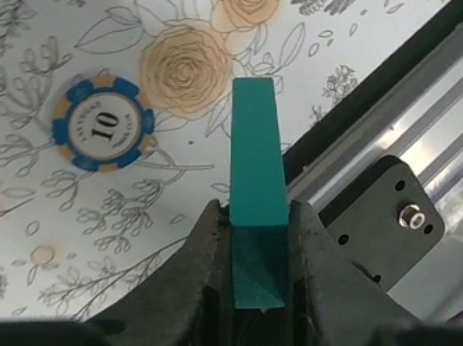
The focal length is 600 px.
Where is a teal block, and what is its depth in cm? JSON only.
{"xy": [256, 156], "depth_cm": 15.8}
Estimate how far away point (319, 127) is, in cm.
29.2
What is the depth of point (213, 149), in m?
0.265
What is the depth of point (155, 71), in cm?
24.1
